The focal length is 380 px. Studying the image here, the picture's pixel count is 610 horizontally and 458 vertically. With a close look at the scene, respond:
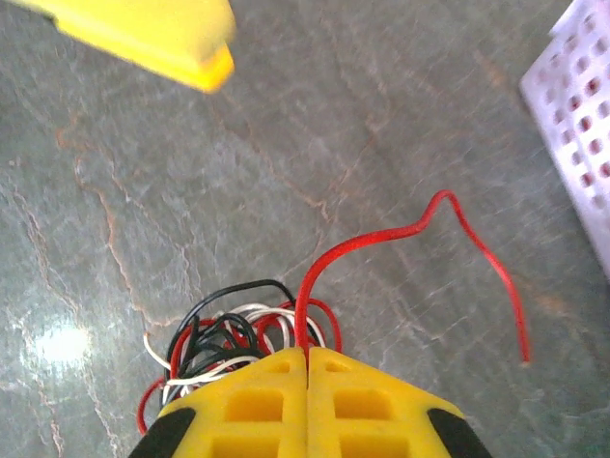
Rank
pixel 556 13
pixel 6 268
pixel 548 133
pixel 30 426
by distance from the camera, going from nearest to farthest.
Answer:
pixel 30 426 → pixel 6 268 → pixel 548 133 → pixel 556 13

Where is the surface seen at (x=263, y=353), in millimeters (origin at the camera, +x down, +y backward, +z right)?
(67, -204, -23)

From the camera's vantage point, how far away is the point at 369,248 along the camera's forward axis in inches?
9.15

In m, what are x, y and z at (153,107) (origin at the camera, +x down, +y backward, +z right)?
(-0.083, -0.256, -0.103)

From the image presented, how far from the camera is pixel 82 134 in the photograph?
0.25m

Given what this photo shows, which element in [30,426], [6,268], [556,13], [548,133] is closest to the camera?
[30,426]

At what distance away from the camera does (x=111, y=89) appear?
26.0cm

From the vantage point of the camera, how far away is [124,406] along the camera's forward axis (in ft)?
0.68

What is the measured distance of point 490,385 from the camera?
0.21m

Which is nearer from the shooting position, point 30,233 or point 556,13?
point 30,233

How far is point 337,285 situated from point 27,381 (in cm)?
18.1

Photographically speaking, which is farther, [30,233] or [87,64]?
[87,64]

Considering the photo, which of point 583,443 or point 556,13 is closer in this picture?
point 583,443

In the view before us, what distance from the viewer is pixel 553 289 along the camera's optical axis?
0.752 feet

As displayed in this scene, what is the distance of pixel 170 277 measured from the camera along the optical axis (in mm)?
226

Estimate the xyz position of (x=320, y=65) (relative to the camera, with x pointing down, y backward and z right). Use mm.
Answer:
(-117, -269, 11)

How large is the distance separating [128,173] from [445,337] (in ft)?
0.72

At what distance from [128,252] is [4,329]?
7.9 cm

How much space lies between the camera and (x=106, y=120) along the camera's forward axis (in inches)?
9.96

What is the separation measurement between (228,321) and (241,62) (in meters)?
0.18

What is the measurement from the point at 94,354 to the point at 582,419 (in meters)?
0.28

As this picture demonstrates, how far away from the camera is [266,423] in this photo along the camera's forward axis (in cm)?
5.9

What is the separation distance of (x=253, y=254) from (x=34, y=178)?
0.492 ft
